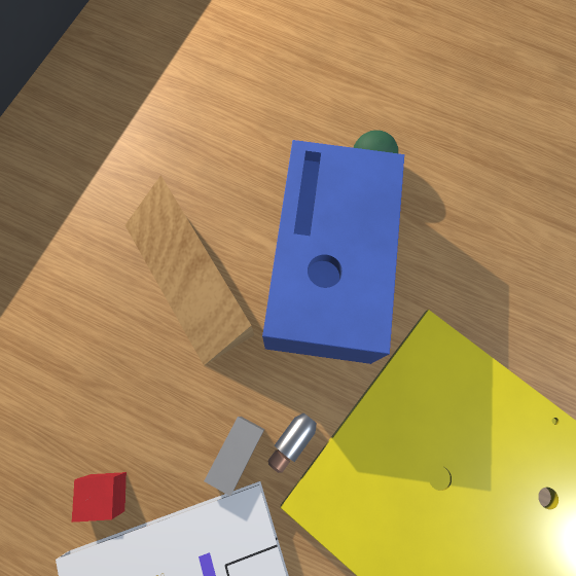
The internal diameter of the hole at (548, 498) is 0.016 metres.
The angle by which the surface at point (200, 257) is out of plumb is 47 degrees.
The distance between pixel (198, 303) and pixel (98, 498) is 0.162 metres.
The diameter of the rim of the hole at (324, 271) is 0.026 metres.
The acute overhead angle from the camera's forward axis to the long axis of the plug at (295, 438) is 33 degrees.
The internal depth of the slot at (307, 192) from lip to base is 0.014 metres.
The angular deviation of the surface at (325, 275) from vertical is 90 degrees.
